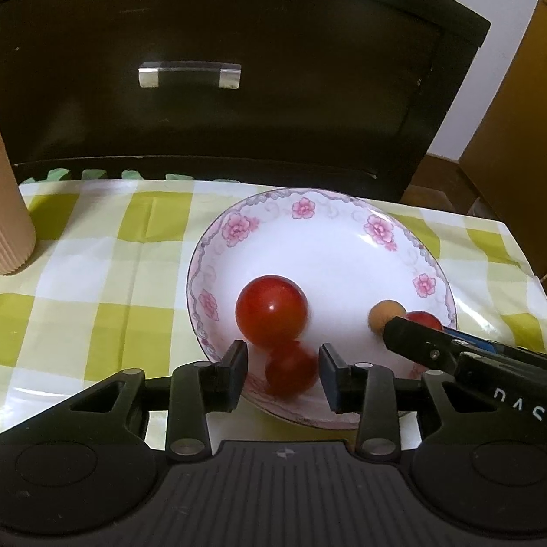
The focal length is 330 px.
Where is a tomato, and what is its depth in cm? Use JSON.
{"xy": [270, 307], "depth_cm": 17.8}
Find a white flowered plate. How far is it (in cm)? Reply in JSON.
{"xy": [349, 256], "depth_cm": 25.6}
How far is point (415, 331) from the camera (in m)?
0.151
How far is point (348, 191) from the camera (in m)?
0.386
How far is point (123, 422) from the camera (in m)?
0.067
